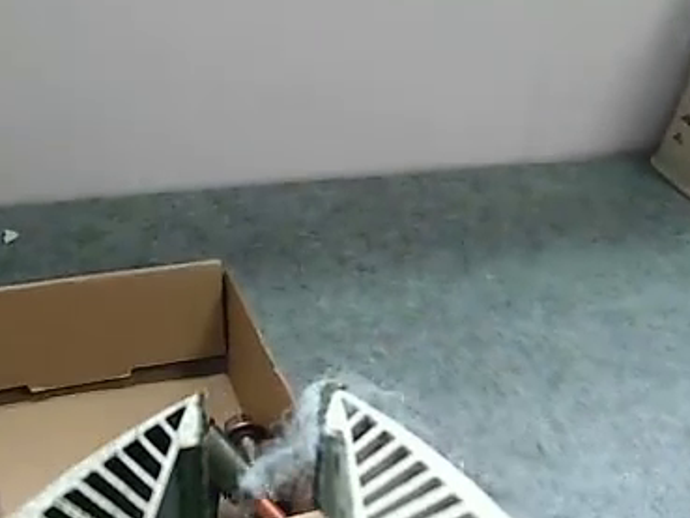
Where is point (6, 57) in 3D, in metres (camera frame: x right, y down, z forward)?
(-0.185, -0.111, 0.451)

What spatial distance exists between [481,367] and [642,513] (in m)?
0.107

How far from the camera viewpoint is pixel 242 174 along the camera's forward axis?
56.6cm

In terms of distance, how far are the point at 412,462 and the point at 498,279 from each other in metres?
0.446

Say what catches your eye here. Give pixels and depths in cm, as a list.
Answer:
- box [58, 324]: 38.4 cm

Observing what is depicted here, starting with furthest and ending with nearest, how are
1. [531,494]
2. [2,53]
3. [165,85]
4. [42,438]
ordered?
[165,85]
[2,53]
[531,494]
[42,438]

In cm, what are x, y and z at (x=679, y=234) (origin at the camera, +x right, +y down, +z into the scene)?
(23.3, -1.6, 62.3)

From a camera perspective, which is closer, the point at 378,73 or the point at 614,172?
the point at 378,73

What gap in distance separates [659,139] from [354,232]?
300 millimetres

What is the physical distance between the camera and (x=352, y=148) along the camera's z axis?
59.1 cm

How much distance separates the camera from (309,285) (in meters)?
0.500

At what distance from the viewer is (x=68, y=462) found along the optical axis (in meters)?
0.366

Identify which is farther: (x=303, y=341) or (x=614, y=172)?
(x=614, y=172)

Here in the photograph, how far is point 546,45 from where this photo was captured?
1.974ft

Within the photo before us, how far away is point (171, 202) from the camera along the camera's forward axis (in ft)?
1.762

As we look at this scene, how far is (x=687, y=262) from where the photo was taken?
597 mm

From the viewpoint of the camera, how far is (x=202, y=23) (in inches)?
19.14

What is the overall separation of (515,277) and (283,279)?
15.0 cm
